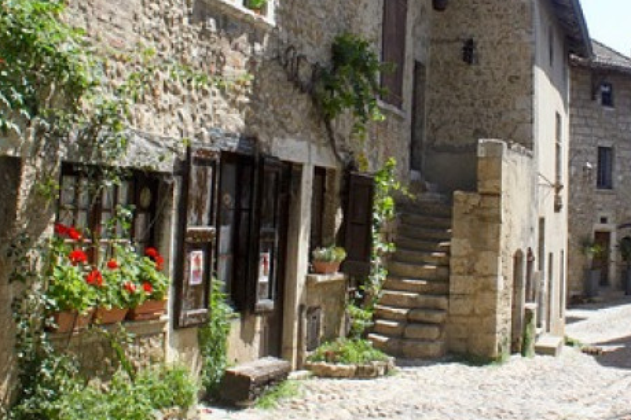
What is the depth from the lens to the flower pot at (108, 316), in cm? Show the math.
Edges: (92, 316), (126, 315)
Actual span across the view ≈ 21.3 cm
Span in the image = sqrt((126 - 92)^2 + (316 - 315)^2) = 34 px
Focal length ≈ 970 px
Depth = focal length * actual span / span in the image = 970 * 21.3 / 34 = 607.7 cm
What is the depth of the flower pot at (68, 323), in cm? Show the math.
Edges: (47, 322), (89, 322)
Actual span across the view ≈ 24.3 cm
Span in the image = 89 - 47 = 42 px
Depth = focal length * actual span / span in the image = 970 * 24.3 / 42 = 561.2 cm
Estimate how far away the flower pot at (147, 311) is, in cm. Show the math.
Edges: (128, 312), (166, 307)
Actual span across the view ≈ 25.3 cm
Span in the image = sqrt((166 - 128)^2 + (312 - 307)^2) = 38 px
Depth = focal length * actual span / span in the image = 970 * 25.3 / 38 = 645.8 cm
